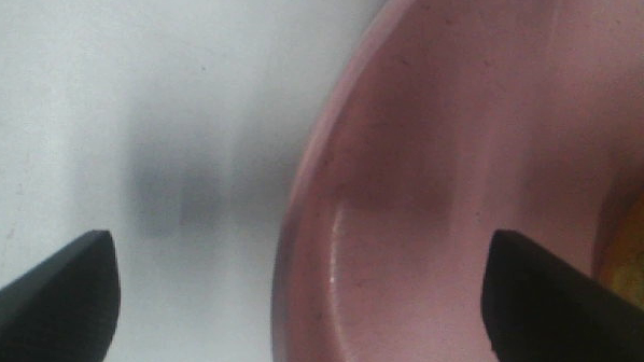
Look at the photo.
Along the approach axis, how far is the pink plate located at (471, 162) ahead of the jaws, in mm? Return JSON.
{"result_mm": 25}
Gripper-to-pink plate located at (471, 162) alignment offset, please. Give it in mm. Return JSON. Count right and down as positive.
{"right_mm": 45, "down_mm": -15}
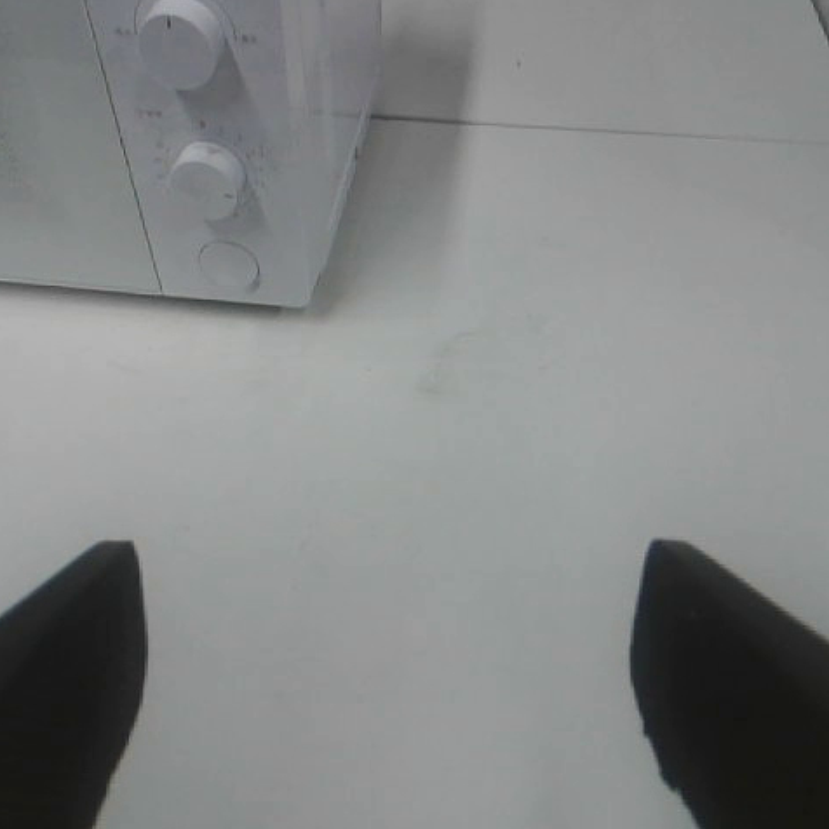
Along the approach axis, how far is the microwave located at (89, 134) ahead of the jaws, in mm? Return JSON.
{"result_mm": 378}
Gripper-to-microwave located at (89, 134) alignment offset, please. Give it in mm. Return JSON. Count right and down as positive.
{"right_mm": -148, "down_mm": -27}
